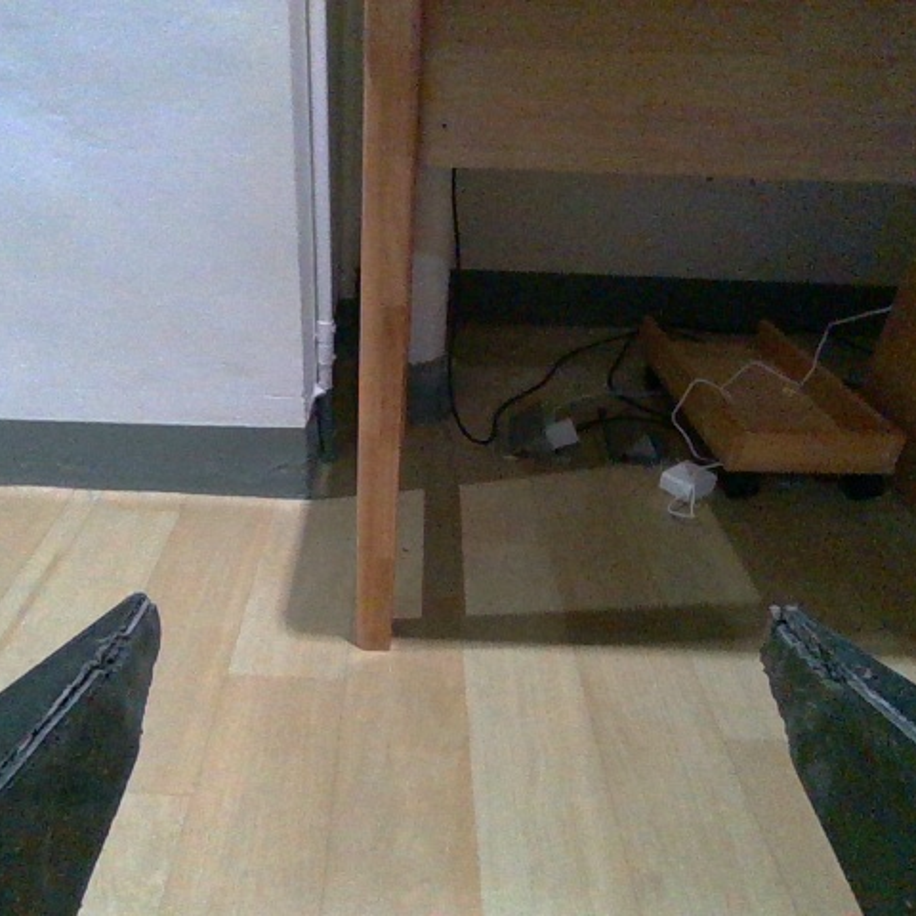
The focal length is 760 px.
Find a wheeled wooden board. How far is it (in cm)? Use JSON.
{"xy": [768, 424], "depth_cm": 108.8}
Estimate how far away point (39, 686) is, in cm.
8.1
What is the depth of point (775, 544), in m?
1.007
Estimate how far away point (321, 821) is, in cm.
65.0
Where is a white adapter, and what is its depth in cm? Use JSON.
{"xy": [687, 481], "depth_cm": 108.4}
